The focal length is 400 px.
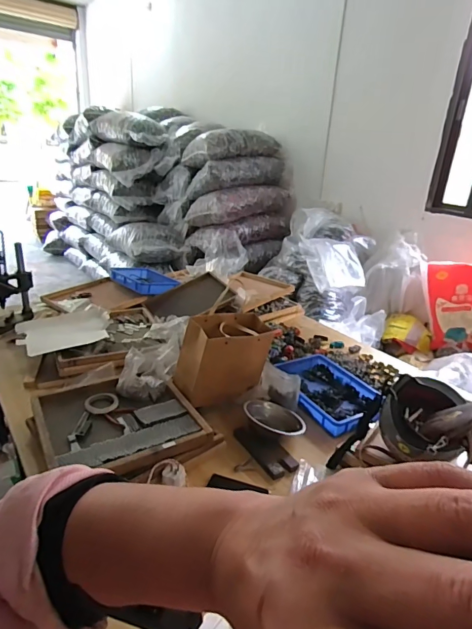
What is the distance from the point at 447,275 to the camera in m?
2.422

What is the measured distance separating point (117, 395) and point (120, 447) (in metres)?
0.267

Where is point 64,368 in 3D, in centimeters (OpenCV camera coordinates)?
(-59.5, 18.9, 138.5)

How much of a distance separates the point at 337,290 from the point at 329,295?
2.58 inches

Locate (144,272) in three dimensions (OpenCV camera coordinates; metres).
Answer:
(-0.526, -0.240, 2.298)

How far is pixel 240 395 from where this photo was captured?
1324mm

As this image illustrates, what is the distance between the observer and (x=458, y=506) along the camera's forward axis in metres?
0.099

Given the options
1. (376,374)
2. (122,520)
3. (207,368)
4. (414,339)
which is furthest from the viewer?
(414,339)

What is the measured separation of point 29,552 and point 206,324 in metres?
1.046

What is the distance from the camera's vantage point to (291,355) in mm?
1649

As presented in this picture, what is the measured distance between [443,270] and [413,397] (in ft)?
5.336

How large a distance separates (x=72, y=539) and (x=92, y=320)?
5.004 feet

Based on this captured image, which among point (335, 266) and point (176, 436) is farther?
point (335, 266)

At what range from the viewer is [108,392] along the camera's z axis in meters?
1.255

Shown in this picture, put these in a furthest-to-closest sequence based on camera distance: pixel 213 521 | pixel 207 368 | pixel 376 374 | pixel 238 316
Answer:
pixel 376 374, pixel 238 316, pixel 207 368, pixel 213 521

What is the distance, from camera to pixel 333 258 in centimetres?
277.8

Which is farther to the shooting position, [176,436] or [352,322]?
[352,322]

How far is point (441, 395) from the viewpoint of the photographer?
1.052 m

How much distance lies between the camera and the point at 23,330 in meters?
1.564

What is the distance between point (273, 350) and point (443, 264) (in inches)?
56.27

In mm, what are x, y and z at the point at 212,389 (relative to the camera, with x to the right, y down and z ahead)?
(-72, 235, 1245)

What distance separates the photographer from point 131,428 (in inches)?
42.84

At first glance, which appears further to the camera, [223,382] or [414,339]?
[414,339]
